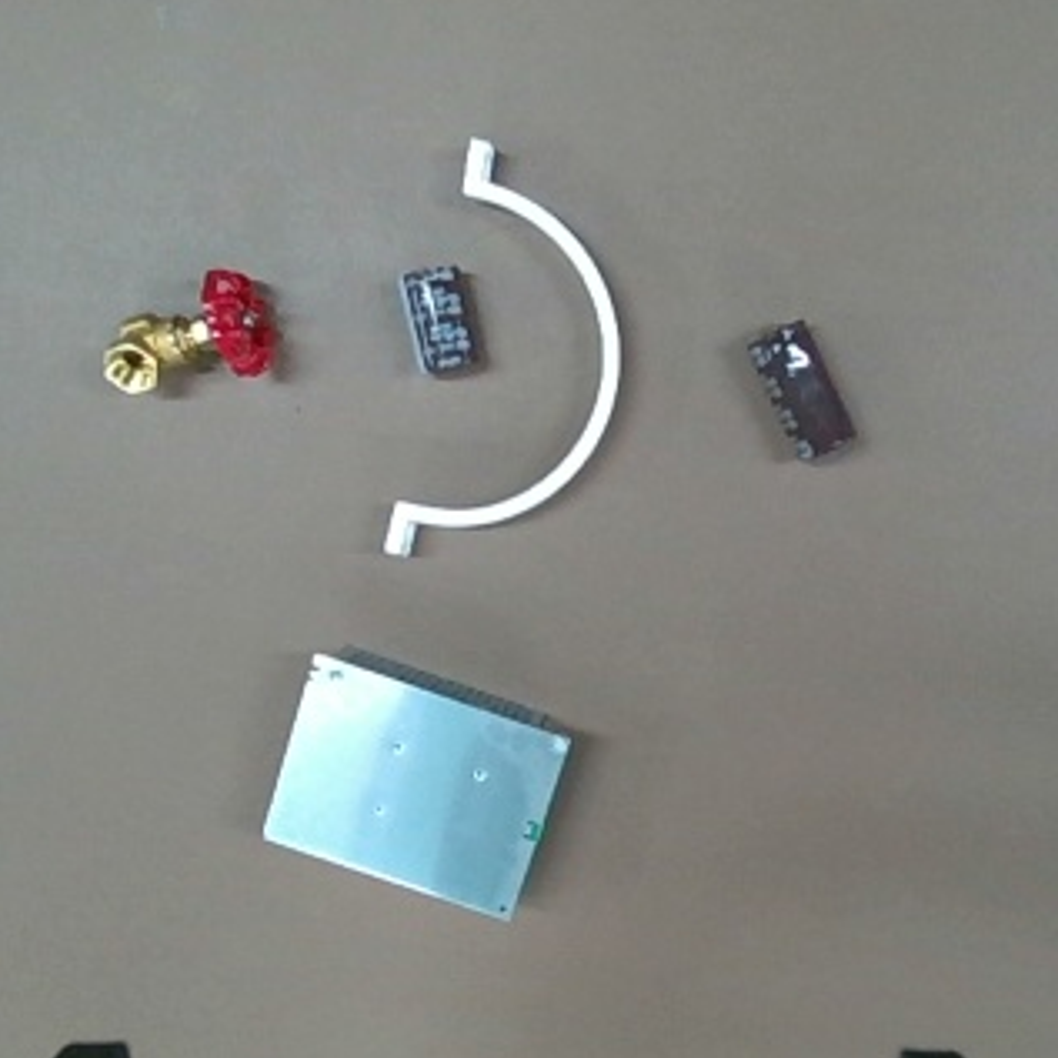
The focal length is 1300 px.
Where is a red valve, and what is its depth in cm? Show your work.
Position in the image: (238, 315)
Edges: (219, 270), (262, 372)
Size in pixels = √((262 - 219)² + (372 - 270)²) = 111 px
Real size ≈ 5.0 cm
Depth = focal length · real size / size in pixels = 1300 · 5.0 / 111 = 58.6 cm
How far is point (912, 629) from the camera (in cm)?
64.2
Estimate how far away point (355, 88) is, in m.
0.615
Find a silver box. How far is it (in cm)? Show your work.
Position in the image: (418, 782)
Edges: (293, 739), (546, 823)
Size in pixels = √((546 - 293)² + (823 - 739)²) = 267 px
Real size ≈ 13.0 cm
Depth = focal length · real size / size in pixels = 1300 · 13.0 / 267 = 63.3 cm
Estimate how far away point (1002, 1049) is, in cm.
67.3
